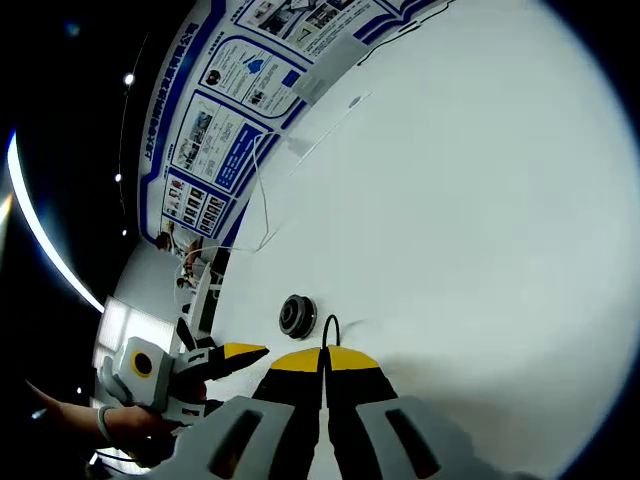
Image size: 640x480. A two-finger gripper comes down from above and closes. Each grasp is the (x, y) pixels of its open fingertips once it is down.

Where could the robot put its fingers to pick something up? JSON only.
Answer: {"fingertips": [[292, 348], [309, 287]]}

